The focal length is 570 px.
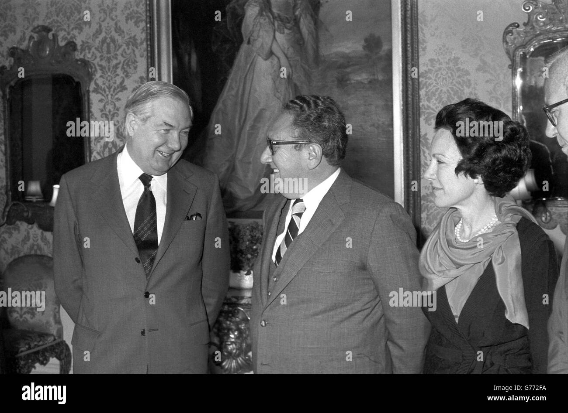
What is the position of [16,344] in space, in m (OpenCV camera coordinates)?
(-2.06, 1.06, 4.37)

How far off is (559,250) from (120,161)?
3052mm

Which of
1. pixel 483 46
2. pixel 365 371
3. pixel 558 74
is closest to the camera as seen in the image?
pixel 558 74

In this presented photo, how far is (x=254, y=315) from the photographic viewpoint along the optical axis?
2.16 meters

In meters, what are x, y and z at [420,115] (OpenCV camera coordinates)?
(1.01, -0.68, 4.21)

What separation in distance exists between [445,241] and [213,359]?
2.85 metres

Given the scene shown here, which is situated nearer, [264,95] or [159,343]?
[159,343]

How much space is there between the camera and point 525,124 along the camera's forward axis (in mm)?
3965

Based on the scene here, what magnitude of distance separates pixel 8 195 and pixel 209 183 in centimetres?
313

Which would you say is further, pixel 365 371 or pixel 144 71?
pixel 144 71

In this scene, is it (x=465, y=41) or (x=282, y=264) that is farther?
(x=465, y=41)

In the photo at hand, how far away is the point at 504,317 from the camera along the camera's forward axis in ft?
5.85

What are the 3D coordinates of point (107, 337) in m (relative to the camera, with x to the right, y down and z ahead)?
(-0.70, 0.52, 2.26)

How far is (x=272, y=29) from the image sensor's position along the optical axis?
443 centimetres

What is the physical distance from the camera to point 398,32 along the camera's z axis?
418 centimetres

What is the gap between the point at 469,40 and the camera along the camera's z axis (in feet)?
13.5

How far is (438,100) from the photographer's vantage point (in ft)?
13.7

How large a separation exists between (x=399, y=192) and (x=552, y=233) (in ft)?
3.57

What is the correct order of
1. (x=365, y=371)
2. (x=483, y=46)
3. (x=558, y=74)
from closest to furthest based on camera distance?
(x=558, y=74)
(x=365, y=371)
(x=483, y=46)

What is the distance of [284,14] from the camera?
438 cm

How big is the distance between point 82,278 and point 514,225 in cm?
172

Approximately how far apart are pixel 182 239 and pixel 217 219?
23 cm

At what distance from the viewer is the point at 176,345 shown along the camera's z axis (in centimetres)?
232
